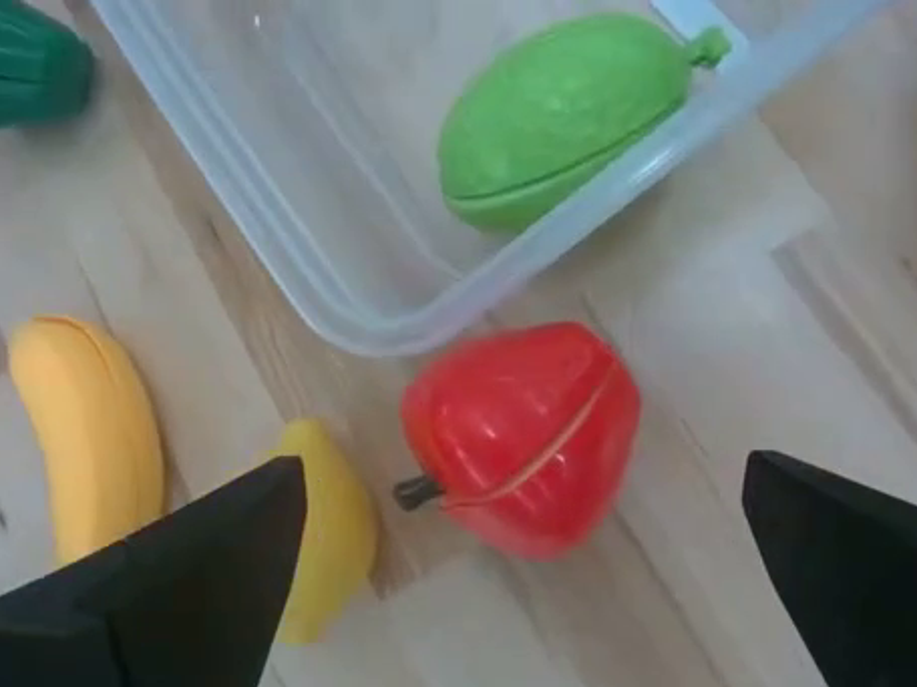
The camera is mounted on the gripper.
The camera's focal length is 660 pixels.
**Which direction should a lid resting on the red fruit near (521, 434) be shifted in the image to cover the yellow fruit near (328, 527) instead, right or left?**
Left

**If this photo were printed on clear film and viewed from the back, would the red fruit near (521, 434) be on the left or right of the yellow fruit near (328, 527)?**
Left

